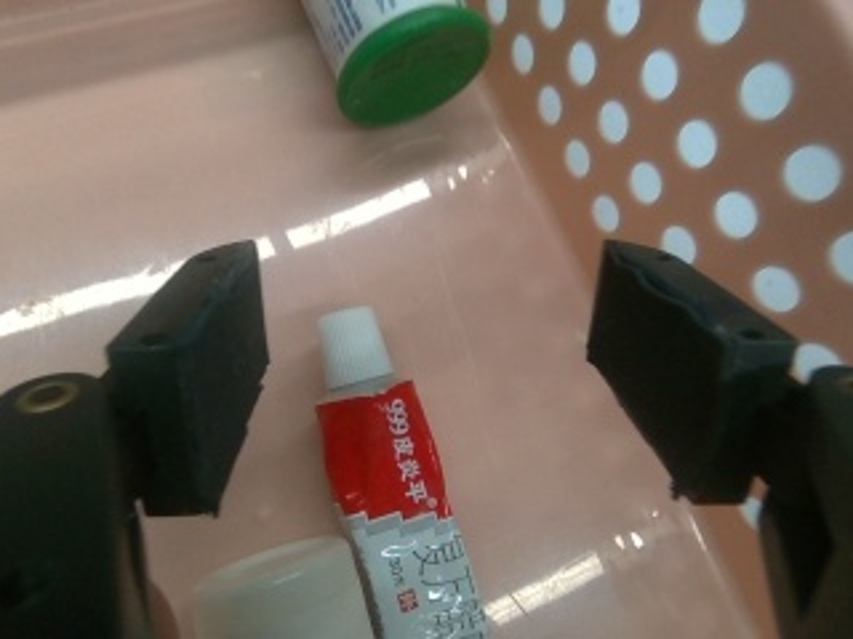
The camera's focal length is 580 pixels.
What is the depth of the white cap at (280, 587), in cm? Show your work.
Physical size ≈ 3.0 cm
Edge pixels: (195, 587), (361, 587)
Size in the image = 361 - 195 = 166 px
Distance from the camera = focal length * physical size / size in the image = 580 * 3.0 / 166 = 10.5 cm
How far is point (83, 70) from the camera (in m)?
0.141
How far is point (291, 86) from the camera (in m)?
0.150
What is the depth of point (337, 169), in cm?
14.8
